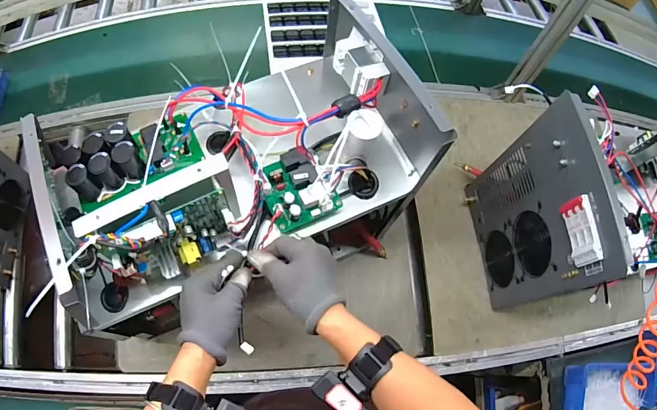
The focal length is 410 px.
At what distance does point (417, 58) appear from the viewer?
1.065 metres

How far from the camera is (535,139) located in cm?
63.4

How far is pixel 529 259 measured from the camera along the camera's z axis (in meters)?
0.688

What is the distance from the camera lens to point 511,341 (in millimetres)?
815

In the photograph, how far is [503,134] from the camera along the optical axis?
1.019m

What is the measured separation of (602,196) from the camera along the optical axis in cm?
49.4

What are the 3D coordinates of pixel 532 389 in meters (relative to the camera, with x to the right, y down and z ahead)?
(0.660, 0.527, 1.073)

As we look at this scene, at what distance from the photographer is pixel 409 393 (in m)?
0.368

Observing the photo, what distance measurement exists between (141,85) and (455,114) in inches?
31.05

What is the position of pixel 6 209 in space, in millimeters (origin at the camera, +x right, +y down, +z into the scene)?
(-693, -15, 700)

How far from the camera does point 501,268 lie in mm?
774

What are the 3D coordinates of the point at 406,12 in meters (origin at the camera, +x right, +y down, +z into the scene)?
(0.255, -0.586, 1.144)

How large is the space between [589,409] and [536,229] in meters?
0.479

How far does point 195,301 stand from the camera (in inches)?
16.37
